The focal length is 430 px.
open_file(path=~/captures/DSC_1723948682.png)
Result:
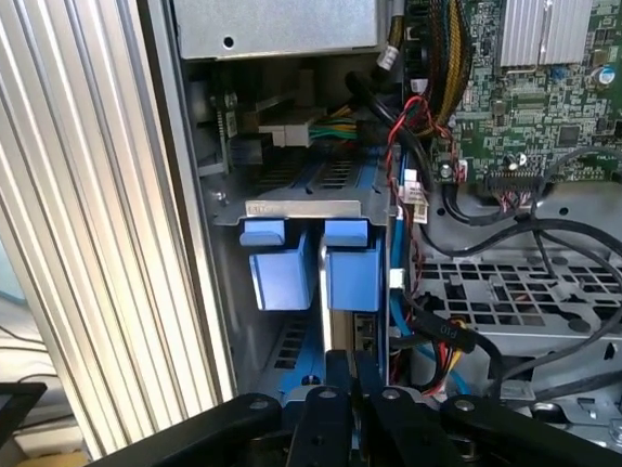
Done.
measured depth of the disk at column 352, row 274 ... 6.7 inches
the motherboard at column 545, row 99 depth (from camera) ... 10.0 inches
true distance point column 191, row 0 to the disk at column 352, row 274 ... 4.3 inches
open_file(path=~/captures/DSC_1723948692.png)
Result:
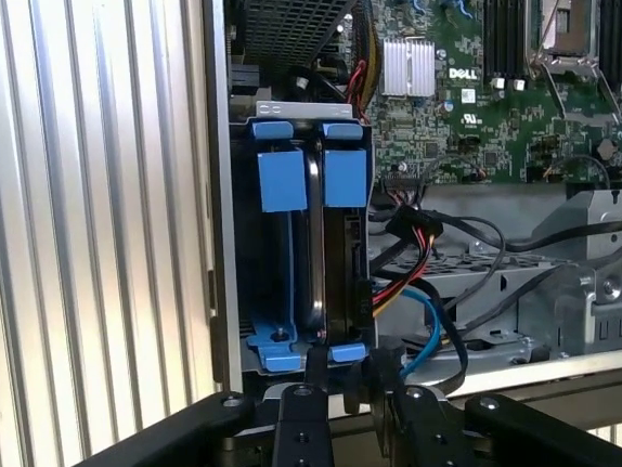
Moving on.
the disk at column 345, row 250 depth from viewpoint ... 8.1 inches
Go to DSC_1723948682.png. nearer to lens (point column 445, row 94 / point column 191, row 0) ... point column 191, row 0
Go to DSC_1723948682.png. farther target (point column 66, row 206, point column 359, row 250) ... point column 66, row 206
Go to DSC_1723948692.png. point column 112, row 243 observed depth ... 13.1 inches
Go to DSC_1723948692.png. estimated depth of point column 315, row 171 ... 8.0 inches
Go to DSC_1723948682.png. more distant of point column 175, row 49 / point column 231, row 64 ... point column 231, row 64
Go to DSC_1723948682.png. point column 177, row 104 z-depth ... 5.6 inches
